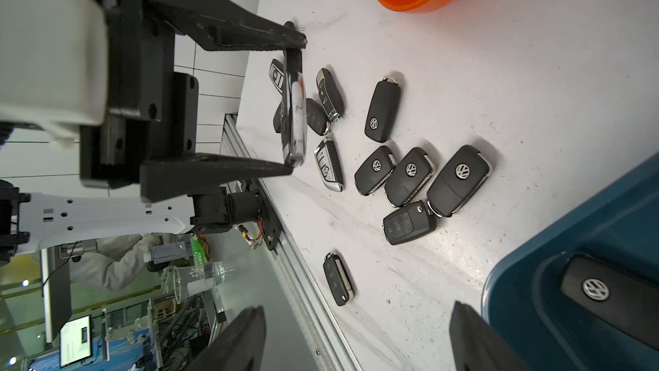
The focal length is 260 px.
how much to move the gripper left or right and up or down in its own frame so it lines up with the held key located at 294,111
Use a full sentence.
The sideways and vertical offset from the gripper's axis to the held key located at 294,111 is 1.5 inches to the left and 1.8 inches up.
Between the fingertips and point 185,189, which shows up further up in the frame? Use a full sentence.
Point 185,189 is further up in the frame.
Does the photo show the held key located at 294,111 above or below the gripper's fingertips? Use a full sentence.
In the photo, the held key located at 294,111 is above the gripper's fingertips.
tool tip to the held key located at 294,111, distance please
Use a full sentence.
The Euclidean distance from the gripper fingertips to the held key located at 294,111 is 4.5 inches.
